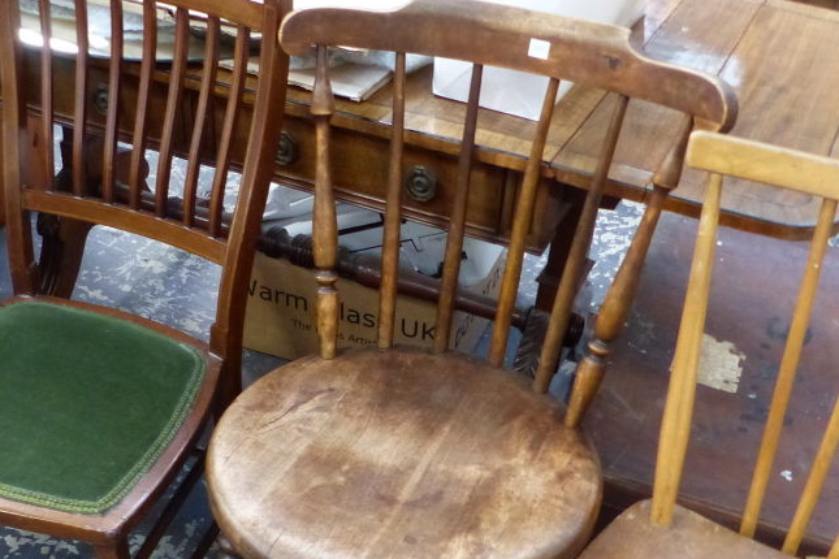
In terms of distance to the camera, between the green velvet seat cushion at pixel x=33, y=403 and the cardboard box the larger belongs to the cardboard box.
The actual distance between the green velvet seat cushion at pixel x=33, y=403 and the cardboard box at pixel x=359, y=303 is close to 0.6 m.
